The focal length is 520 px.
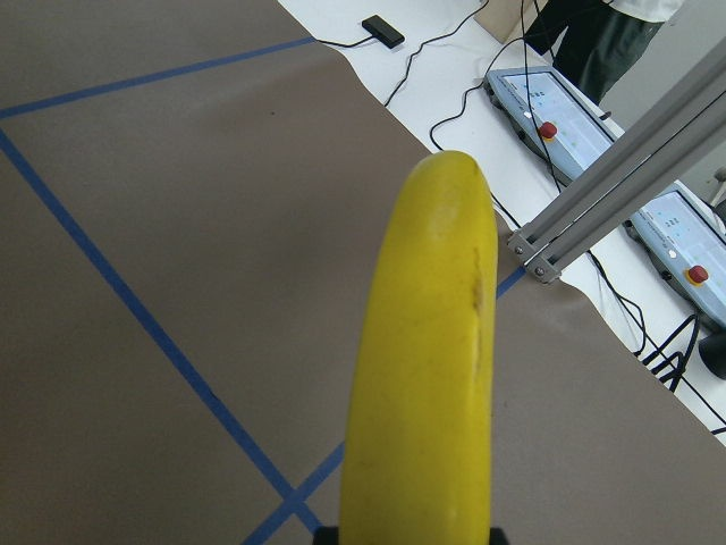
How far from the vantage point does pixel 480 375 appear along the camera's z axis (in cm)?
12.0

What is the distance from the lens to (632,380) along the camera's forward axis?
57.0 centimetres

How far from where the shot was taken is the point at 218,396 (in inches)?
15.24

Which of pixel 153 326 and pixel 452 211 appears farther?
pixel 153 326

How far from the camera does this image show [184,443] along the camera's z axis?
361 mm

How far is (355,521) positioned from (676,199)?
1099 millimetres

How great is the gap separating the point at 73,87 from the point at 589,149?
2.797 feet

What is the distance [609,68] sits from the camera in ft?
4.446

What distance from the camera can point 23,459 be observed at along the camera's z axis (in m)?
0.320

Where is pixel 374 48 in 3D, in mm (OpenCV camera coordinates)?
(21, -398, 938)

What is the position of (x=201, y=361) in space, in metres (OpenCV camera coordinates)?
(-0.123, 0.069, 0.396)

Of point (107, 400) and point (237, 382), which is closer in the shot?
point (107, 400)

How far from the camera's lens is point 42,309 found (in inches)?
14.64

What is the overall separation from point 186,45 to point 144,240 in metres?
0.270

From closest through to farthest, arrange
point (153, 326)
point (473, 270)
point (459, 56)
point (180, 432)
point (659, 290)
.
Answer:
point (473, 270) < point (180, 432) < point (153, 326) < point (659, 290) < point (459, 56)

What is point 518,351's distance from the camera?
0.528 meters

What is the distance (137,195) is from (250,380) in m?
0.192

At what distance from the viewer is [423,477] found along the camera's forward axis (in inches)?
4.23

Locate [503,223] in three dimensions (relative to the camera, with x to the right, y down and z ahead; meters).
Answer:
(0.166, -0.056, 0.623)

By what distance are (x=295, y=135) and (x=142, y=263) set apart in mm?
232

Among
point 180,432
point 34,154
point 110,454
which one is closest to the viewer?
point 110,454

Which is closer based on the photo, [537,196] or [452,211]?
[452,211]

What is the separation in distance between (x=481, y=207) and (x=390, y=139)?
0.502 m
